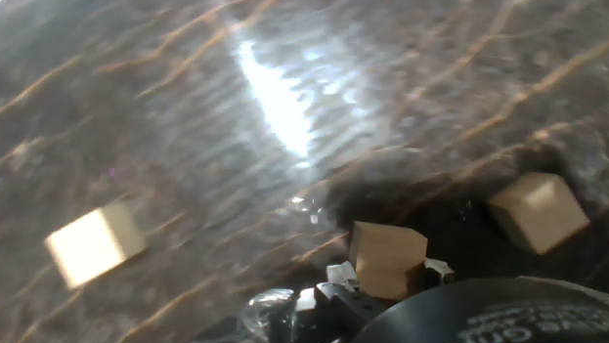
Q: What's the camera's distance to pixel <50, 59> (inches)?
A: About 10.0 inches
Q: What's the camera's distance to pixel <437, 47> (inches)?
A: About 9.8 inches
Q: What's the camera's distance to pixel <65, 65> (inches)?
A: About 10.0 inches
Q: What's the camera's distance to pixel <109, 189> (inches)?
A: About 10.1 inches
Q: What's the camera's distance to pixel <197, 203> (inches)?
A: About 10.1 inches
